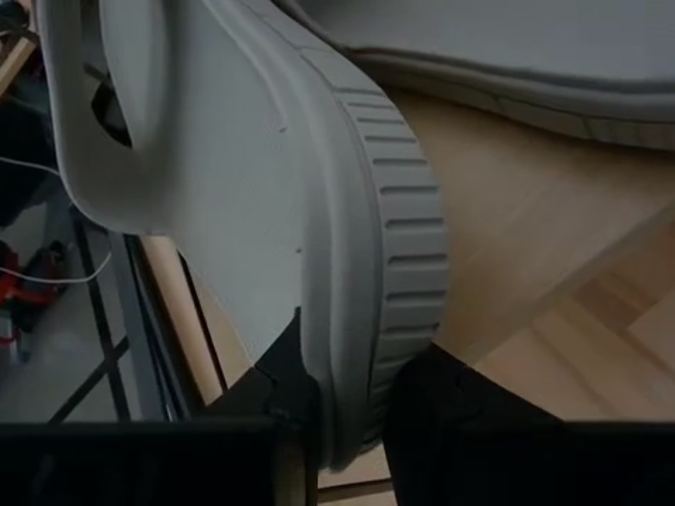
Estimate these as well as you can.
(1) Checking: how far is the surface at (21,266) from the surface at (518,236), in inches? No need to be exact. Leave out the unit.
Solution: 110
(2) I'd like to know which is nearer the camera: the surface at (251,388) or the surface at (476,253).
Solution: surface at (251,388)
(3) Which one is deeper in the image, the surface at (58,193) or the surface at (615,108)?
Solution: surface at (58,193)
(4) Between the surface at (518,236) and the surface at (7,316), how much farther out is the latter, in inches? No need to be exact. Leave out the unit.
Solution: 85
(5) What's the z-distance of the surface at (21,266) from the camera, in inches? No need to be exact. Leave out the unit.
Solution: 91
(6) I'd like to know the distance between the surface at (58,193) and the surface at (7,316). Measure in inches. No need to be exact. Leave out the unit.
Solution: 30
